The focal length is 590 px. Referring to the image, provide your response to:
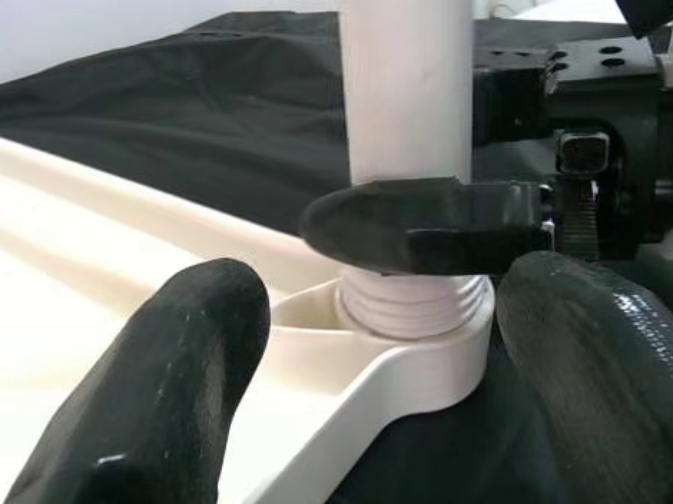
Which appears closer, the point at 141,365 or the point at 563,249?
the point at 141,365

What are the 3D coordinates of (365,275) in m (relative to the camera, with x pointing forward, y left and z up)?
(0.179, -0.009, -0.007)

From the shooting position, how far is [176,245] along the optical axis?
25.4 cm

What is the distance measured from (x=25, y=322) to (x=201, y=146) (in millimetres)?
166

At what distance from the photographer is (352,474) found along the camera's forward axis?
0.569 ft

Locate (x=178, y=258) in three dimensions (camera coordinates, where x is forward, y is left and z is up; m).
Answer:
(0.247, 0.067, -0.003)

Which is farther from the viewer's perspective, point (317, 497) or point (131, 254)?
point (131, 254)

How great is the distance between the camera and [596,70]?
0.493 ft

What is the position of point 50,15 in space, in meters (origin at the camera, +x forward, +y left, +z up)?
(0.498, 0.247, 0.205)

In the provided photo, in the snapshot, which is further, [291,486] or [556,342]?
[291,486]

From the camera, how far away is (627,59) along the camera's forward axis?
152 mm

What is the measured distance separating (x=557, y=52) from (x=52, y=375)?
201 millimetres

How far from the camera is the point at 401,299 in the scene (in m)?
0.176

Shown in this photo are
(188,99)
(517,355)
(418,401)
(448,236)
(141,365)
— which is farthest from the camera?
(188,99)

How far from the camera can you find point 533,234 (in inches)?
5.56

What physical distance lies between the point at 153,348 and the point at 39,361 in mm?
171

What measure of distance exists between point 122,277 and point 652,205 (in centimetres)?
19.5

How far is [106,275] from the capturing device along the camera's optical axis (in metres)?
0.245

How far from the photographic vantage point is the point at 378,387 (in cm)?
17.2

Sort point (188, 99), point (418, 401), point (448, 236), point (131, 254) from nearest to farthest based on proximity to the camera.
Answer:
point (448, 236), point (418, 401), point (131, 254), point (188, 99)

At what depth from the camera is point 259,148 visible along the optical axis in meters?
0.355

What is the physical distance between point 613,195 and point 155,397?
0.127 metres

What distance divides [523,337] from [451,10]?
8.8 centimetres
